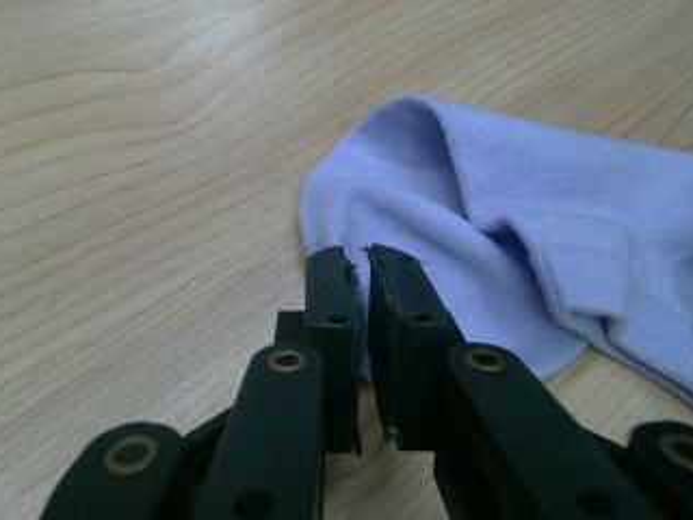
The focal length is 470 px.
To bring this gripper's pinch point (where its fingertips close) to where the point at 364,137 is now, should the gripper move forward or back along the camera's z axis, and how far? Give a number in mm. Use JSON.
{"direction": "forward", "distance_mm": 22}

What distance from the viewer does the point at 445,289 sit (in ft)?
0.333

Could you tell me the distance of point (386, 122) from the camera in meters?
0.126

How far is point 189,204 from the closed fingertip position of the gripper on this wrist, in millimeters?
48

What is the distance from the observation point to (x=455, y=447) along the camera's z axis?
6.9cm

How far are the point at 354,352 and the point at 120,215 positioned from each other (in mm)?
77

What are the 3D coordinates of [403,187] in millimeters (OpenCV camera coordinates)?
(14, -18, 115)

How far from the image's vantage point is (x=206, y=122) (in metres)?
0.136

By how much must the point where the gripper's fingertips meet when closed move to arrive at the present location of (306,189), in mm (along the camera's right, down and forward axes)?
(-11, -27, 13)

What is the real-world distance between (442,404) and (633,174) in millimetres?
104

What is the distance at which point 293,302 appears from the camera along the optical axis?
0.113 metres

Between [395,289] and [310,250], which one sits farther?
[310,250]

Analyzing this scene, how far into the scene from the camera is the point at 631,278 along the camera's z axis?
0.106 meters

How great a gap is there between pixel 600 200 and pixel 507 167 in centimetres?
3.5

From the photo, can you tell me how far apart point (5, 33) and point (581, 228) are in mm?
175

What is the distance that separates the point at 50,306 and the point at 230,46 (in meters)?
0.102

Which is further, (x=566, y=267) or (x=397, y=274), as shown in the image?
(x=566, y=267)

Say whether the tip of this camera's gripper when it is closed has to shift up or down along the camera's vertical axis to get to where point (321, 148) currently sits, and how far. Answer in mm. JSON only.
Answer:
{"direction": "up", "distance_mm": 40}

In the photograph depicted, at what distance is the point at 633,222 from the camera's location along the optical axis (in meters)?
0.134

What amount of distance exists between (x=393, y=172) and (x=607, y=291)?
0.186ft

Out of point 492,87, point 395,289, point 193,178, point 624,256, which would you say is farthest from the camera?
point 492,87

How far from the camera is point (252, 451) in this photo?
52 millimetres

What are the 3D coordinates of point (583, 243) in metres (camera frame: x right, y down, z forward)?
(0.049, -0.003, 0.101)

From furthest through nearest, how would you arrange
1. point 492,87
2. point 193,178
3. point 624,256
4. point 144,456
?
point 492,87 → point 193,178 → point 624,256 → point 144,456

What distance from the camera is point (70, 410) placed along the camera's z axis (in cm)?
9.2

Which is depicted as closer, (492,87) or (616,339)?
(616,339)

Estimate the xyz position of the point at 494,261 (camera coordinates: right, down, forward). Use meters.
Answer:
(0.031, 0.000, 0.103)
